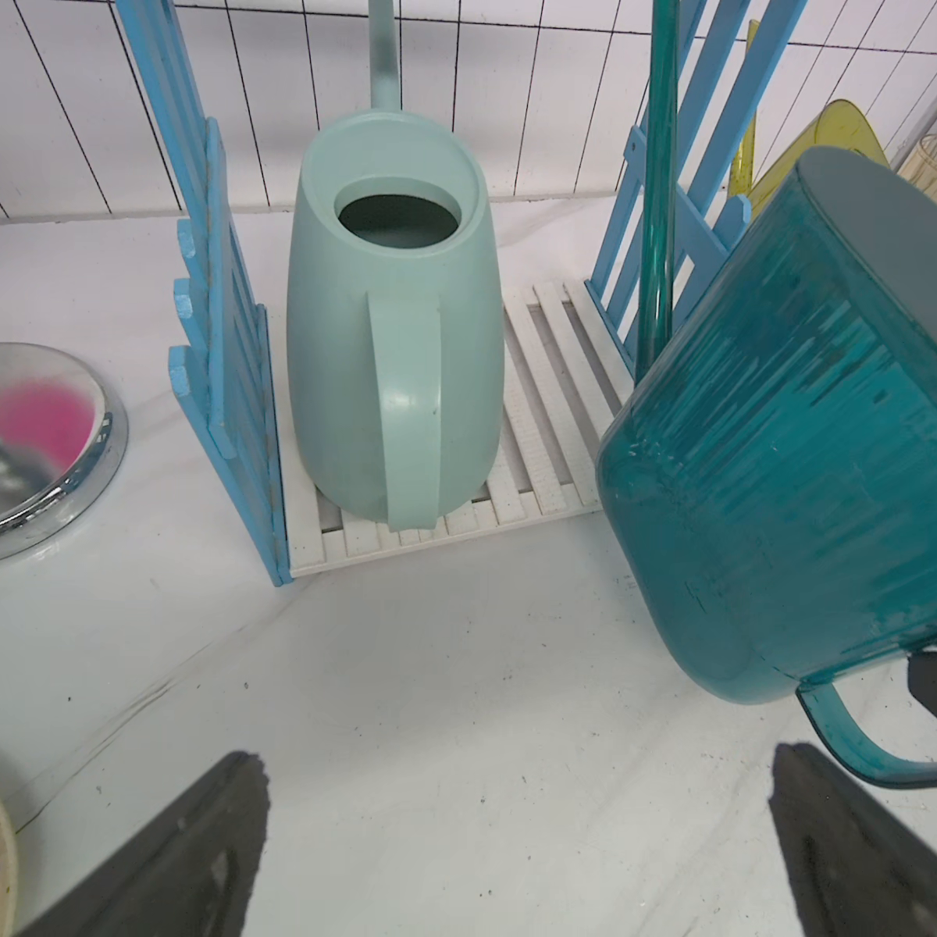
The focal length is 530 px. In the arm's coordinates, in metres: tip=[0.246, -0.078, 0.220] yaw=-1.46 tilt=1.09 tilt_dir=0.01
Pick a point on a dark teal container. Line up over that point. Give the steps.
Dark teal container: at (883, 470)
Where the gripper would land: (420, 823)
Offset right in the image ≈ 0.134 m
Offset up in the image ≈ 0.085 m
Image right, in the arm's axes = (cos(yaw), sin(yaw)) = (cos(-1.46), sin(-1.46)) = (0.111, -0.994)
Image up, in the arm's axes = (-sin(yaw), cos(yaw)) = (0.994, 0.111)
Move = offset right × image right + offset up × image up = 0.134 × (0.111, -0.994) + 0.085 × (0.994, 0.111) = (0.099, -0.124) m
Target = tip + move = (0.246, -0.078) + (0.099, -0.124) = (0.345, -0.202) m
Length of the move = √(0.099² + (-0.124)²) = 0.159 m
Already lined up (within 0.02 m)? 0.159 ≥ 0.02, so no
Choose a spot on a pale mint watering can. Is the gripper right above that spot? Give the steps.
Pale mint watering can: at (393, 278)
Where the gripper would land: (420, 823)
Offset right in the image ≈ -0.034 m
Offset up in the image ≈ 0.166 m
Image right, in the arm's axes = (cos(yaw), sin(yaw)) = (cos(-1.46), sin(-1.46)) = (0.111, -0.994)
Image up, in the arm's axes = (-sin(yaw), cos(yaw)) = (0.994, 0.111)
Move = offset right × image right + offset up × image up = -0.034 × (0.111, -0.994) + 0.166 × (0.994, 0.111) = (0.161, 0.052) m
Target = tip + move = (0.246, -0.078) + (0.161, 0.052) = (0.407, -0.026) m
Length of the move = √(0.161² + 0.052²) = 0.169 m
Lined up (within 0.02 m)? 0.169 ≥ 0.02, so no
